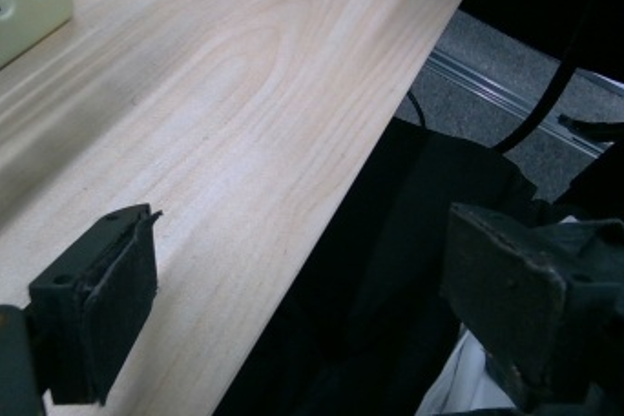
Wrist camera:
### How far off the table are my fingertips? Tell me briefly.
I'd estimate 1.7 centimeters.

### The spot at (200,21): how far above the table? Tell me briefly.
It's 0.0 centimeters up.

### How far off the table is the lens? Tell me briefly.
The camera is at 11.7 centimeters.

